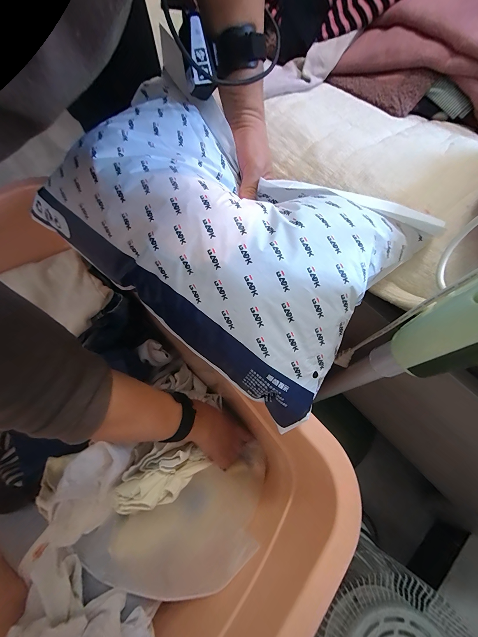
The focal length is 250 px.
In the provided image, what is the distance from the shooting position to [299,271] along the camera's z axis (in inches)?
9.07

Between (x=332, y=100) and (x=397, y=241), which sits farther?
(x=332, y=100)

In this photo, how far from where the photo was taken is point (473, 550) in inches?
20.11

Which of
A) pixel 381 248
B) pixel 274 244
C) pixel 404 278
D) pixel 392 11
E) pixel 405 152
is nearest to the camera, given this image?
pixel 274 244

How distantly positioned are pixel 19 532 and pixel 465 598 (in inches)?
31.88

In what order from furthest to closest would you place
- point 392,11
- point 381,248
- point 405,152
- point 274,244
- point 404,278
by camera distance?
1. point 392,11
2. point 405,152
3. point 404,278
4. point 381,248
5. point 274,244

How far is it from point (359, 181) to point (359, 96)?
23.9cm

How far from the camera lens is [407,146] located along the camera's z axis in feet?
1.256

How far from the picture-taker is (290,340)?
0.783ft

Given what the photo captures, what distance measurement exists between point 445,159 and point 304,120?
21.6 centimetres

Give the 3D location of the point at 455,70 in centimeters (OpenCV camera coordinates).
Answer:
(34.8, -40.1, 40.8)

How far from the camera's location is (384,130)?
16.00 inches

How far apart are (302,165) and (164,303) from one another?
0.961 feet

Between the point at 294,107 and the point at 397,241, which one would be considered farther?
the point at 294,107

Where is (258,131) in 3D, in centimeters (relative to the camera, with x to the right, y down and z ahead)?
(2.7, -25.0, 33.9)

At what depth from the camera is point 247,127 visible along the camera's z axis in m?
0.333

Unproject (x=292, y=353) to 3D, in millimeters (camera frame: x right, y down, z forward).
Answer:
(51, 33, 241)

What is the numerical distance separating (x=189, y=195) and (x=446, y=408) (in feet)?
1.508

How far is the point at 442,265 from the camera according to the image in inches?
9.93

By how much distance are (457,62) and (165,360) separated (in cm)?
74.5

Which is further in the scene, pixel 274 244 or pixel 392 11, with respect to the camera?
pixel 392 11

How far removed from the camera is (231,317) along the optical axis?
24.0 cm

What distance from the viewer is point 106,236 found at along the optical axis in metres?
0.275
